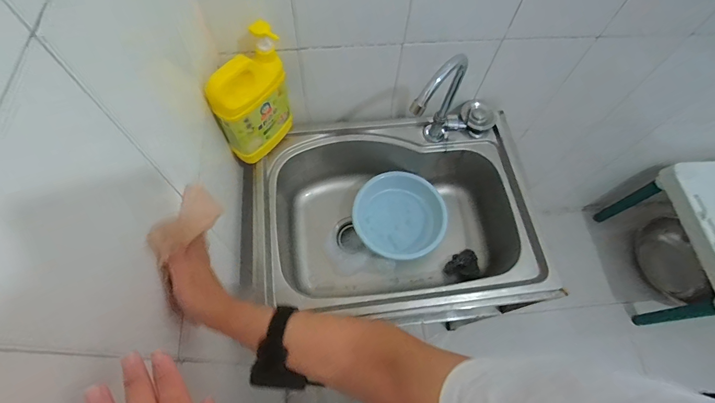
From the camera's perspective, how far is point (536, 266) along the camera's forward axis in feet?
2.273

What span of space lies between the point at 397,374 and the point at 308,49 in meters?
0.585

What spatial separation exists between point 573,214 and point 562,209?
5.0 centimetres

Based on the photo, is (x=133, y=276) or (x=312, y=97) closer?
(x=133, y=276)

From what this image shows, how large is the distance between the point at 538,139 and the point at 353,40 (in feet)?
3.541

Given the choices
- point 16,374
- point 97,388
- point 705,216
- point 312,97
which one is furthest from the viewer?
point 705,216

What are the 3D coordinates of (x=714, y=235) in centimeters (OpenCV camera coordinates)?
(110.9, 10.6, 108.5)

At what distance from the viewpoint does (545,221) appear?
5.174 feet

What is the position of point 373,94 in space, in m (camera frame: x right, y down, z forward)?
(0.036, -0.241, 0.789)

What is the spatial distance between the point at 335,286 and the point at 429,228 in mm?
273

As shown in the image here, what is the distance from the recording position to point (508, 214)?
771mm

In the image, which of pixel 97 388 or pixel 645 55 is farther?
pixel 645 55

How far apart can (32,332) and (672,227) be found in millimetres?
1868

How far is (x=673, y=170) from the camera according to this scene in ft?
3.725

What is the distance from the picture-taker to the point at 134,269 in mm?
348

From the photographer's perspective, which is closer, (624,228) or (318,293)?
(318,293)

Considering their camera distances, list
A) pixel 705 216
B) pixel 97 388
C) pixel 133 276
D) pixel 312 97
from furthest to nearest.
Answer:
pixel 705 216, pixel 312 97, pixel 133 276, pixel 97 388

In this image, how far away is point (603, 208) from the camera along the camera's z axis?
1495mm

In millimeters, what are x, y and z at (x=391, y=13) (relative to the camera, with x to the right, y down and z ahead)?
(60, -333, 622)

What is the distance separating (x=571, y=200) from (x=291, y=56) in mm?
1414

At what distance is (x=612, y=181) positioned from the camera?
137.9 centimetres

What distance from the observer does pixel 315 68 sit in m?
0.717

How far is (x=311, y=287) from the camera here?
32.08 inches
